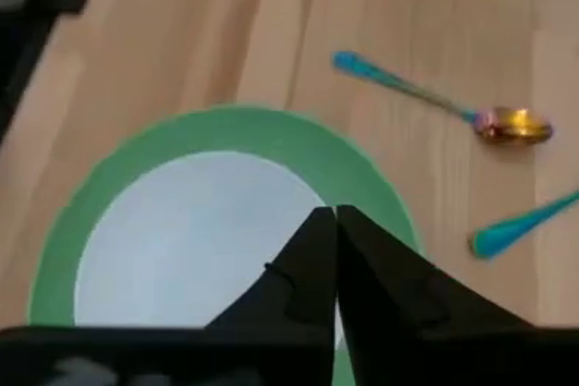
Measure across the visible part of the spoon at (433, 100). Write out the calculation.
True span ≈ 16.4 cm
Edge pixels: (338, 69), (547, 138)
Span in pixels = √((547 - 338)² + (138 - 69)²) = 220 px
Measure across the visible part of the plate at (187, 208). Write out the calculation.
True span ≈ 22.6 cm
Edge pixels: (38, 273), (369, 159)
Span in pixels = √((369 - 38)² + (273 - 159)²) = 350 px
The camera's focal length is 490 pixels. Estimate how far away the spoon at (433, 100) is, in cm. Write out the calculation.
Depth = focal length · true span / span in pixels = 490 · 16.4 / 220 = 36.5 cm
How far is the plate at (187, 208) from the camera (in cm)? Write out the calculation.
Depth = focal length · true span / span in pixels = 490 · 22.6 / 350 = 31.6 cm
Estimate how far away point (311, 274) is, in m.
0.072
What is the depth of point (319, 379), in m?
0.038
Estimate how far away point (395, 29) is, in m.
0.413
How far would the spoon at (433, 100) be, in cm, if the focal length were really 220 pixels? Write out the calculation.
Depth = focal length · true span / span in pixels = 220 · 16.4 / 220 = 16.4 cm
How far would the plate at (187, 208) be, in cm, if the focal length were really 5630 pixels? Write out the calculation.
Depth = focal length · true span / span in pixels = 5630 · 22.6 / 350 = 363.5 cm
